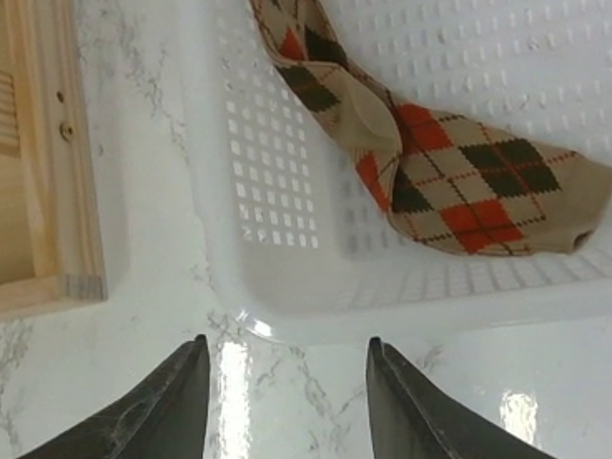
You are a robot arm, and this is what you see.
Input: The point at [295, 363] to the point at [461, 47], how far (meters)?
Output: Around 0.207 m, point to point.
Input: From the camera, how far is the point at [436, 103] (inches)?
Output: Looks like 14.9 in.
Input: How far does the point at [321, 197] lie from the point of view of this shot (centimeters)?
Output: I'd say 37.9 cm.
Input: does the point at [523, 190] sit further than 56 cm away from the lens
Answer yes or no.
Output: No.
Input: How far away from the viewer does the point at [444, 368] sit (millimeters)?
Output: Close to 363 mm.
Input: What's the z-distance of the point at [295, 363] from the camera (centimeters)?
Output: It's 38.3 cm away.
